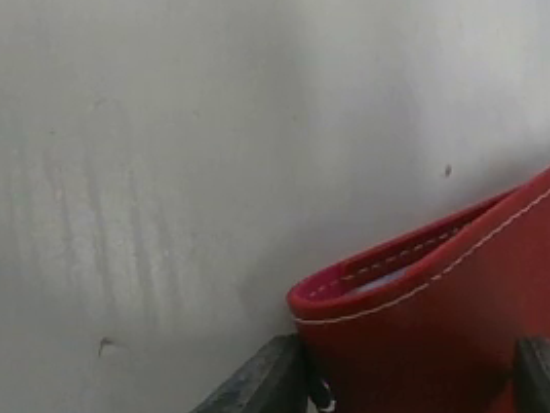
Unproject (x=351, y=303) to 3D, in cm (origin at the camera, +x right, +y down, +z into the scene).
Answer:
(1.3, 1.5, 14.1)

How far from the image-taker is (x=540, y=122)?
0.580 feet

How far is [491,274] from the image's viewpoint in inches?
5.84

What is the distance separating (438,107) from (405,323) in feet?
0.151

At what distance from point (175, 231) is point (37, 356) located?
0.028m

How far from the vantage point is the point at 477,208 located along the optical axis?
6.43 inches

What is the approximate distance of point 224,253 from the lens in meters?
0.149

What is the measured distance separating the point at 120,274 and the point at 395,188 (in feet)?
0.171

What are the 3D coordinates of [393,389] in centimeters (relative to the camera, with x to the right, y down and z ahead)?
(2.0, 3.0, 14.4)

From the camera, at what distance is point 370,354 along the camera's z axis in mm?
142

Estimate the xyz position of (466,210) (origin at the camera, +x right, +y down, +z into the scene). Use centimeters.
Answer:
(3.6, 0.1, 16.2)

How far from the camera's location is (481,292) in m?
0.148

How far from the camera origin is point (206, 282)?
0.147m

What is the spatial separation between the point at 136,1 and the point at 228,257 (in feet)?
0.140

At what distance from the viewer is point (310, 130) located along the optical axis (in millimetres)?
155

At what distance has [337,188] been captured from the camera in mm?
158
